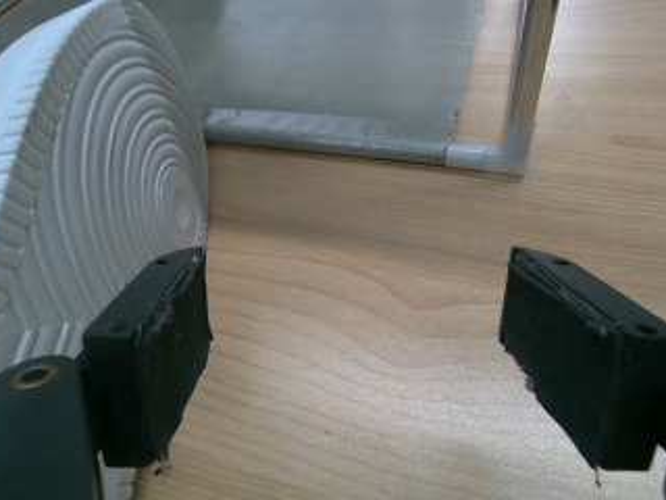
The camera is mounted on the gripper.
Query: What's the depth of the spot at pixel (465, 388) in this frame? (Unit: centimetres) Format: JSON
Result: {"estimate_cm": 16.0}
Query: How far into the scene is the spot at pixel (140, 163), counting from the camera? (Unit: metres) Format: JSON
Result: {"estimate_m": 0.157}
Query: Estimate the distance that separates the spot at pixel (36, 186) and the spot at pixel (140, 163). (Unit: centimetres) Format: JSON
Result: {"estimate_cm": 5.0}
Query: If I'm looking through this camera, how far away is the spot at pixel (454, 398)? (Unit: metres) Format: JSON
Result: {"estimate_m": 0.159}
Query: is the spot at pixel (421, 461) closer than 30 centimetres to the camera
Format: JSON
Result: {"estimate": true}
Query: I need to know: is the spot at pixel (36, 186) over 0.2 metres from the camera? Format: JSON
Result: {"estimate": false}
